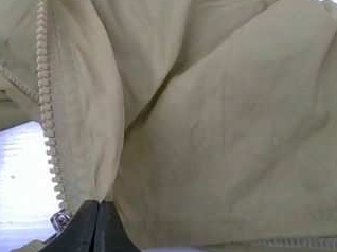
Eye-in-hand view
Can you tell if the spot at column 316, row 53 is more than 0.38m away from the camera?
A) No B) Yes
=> A
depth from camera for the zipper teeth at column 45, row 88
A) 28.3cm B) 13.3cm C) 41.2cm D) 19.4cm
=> D
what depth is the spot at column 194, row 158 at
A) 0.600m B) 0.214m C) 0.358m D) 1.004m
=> B
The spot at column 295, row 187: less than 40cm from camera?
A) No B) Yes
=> B
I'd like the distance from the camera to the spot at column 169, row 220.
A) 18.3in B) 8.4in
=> B
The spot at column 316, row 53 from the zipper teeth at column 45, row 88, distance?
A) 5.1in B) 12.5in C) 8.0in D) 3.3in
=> A
